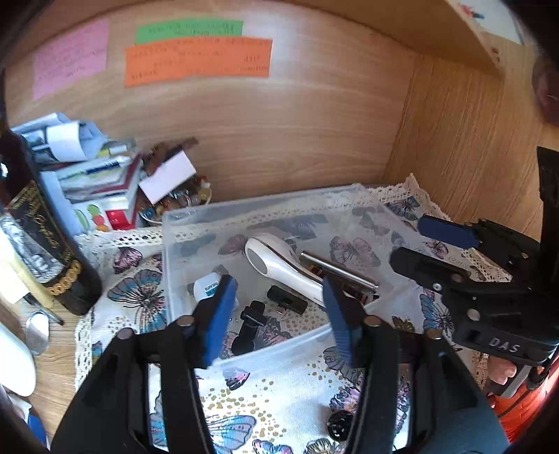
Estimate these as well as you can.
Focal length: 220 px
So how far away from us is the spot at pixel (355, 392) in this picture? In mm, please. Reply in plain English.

That's 145 mm.

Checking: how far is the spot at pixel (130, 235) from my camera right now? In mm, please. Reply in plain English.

Estimated at 213 mm.

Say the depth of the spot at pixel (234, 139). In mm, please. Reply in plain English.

It's roughly 307 mm from the lens.

